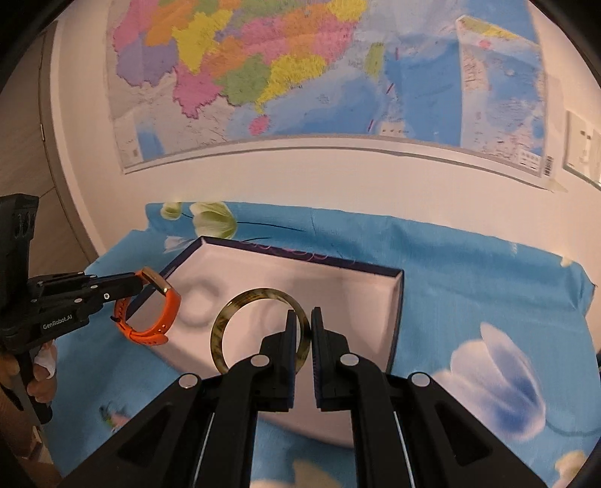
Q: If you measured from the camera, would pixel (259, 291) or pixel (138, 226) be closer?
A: It looks like pixel (259, 291) is nearer.
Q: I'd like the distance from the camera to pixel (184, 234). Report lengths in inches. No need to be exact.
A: Depth: 18 inches.
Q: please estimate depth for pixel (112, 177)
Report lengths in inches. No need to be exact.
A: Depth: 21 inches.
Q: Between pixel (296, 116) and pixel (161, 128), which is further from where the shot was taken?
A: It would be pixel (161, 128).
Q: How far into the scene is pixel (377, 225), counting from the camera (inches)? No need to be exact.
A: 12 inches or so.
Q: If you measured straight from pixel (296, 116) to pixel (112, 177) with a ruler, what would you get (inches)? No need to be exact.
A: Approximately 27 inches.
